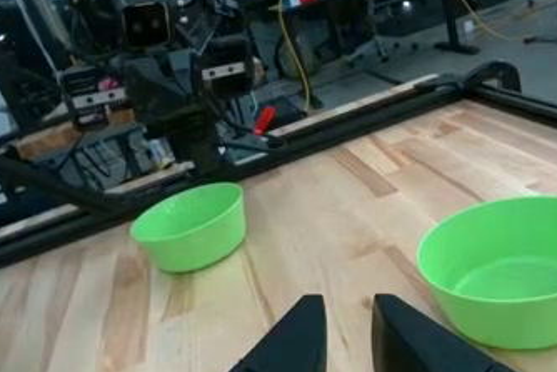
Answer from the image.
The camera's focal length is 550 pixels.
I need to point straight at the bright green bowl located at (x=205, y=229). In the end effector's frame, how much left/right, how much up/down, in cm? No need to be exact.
left by 10; down by 12
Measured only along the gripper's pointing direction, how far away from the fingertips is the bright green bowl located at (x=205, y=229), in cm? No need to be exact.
37
